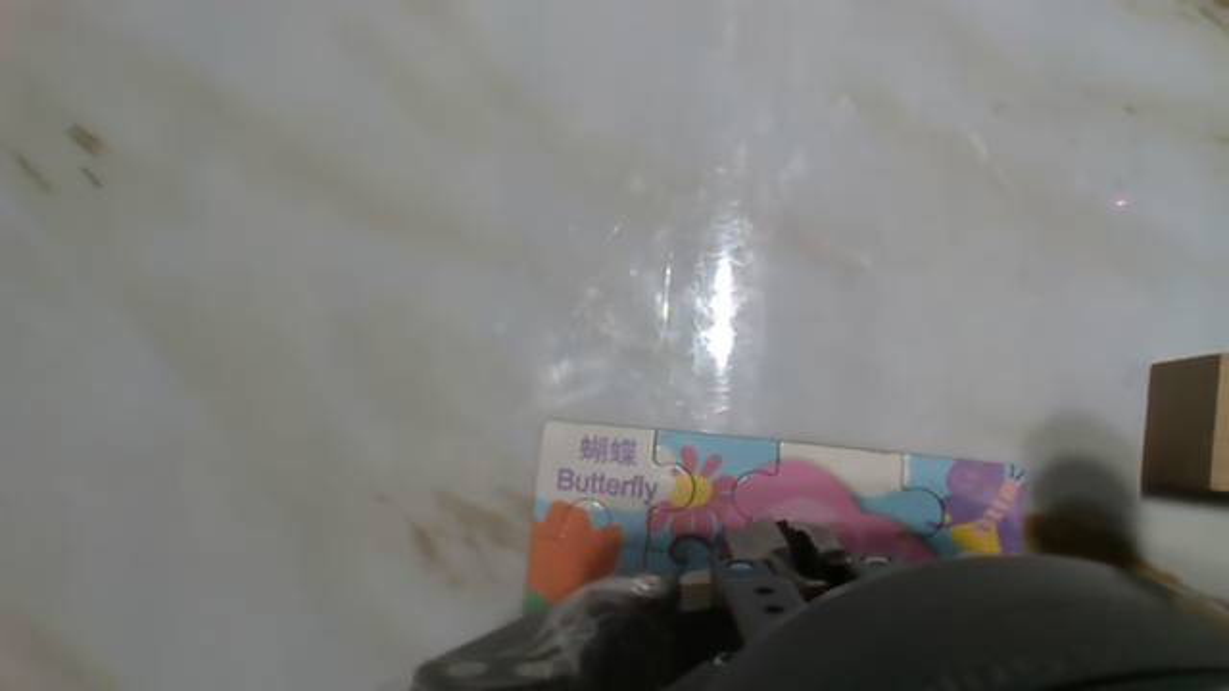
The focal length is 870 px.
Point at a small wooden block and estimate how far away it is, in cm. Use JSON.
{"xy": [1187, 382], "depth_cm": 20.2}
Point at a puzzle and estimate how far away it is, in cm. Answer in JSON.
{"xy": [642, 488], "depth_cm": 22.0}
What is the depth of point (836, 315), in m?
0.223
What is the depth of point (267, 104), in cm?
23.5
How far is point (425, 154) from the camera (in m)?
0.232
